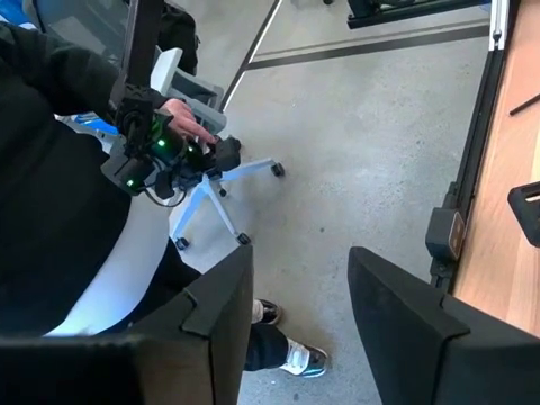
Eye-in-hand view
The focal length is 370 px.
- What is the depth value of point (174,239) (mm)?
- It's about 1975 mm away.
- distance from camera to point (509,306) (mm)?
- Somewhere near 377 mm.
- distance from point (60,201) to point (279,304) (mm)?
- Close to 1116 mm.
- Is point (379,327) set back farther from the camera than point (71,145)? (Y/N)
- N
- Which is nearer to us in this shot, point (279,304) or point (60,201)?
- Looks like point (60,201).
- Estimate how far point (439,314) lies from point (174,239) in the physical scene. Answer in mm.
- They're about 1993 mm apart.
